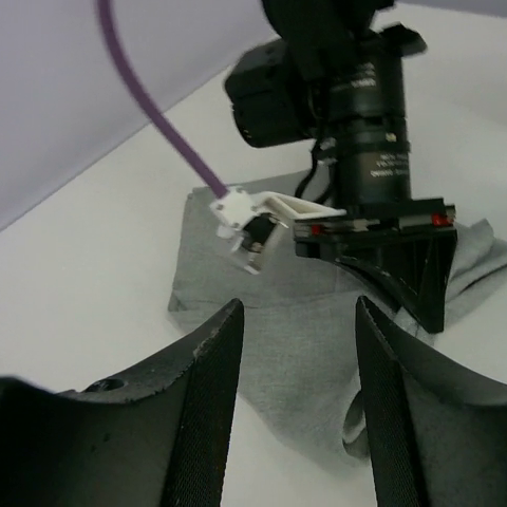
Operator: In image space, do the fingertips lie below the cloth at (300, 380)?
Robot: no
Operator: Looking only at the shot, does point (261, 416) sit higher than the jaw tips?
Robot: no
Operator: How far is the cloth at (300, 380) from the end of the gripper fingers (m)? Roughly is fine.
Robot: 0.20 m
